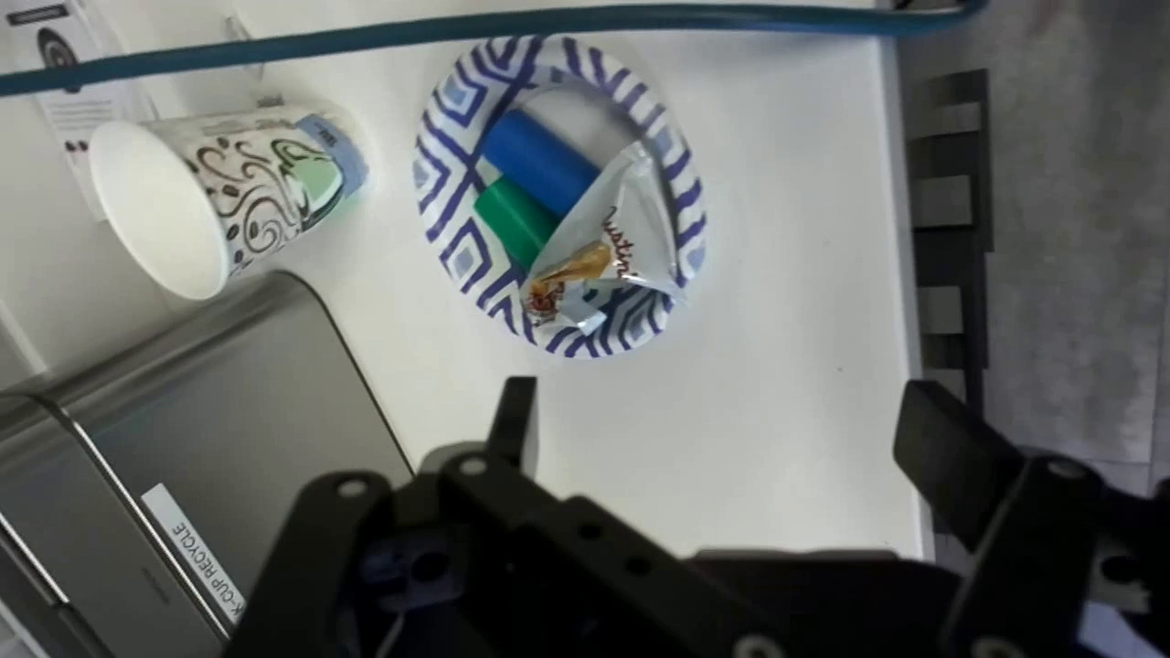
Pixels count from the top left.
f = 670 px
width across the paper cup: 3.0in
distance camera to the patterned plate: 11.0in
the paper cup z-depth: 11.8in
